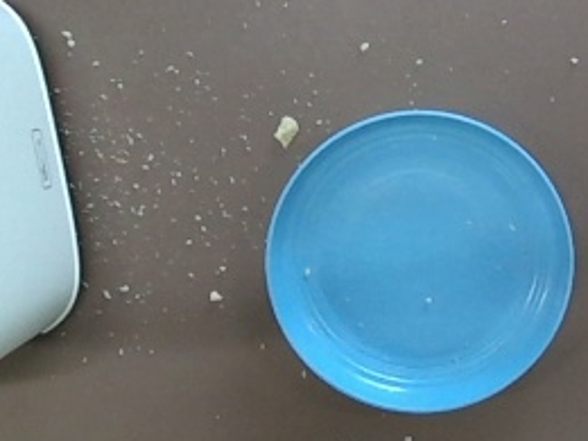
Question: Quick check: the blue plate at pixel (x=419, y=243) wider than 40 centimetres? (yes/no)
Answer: No

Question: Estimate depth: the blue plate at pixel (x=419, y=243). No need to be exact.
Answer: Roughly 0.58 metres from the viewpoint.

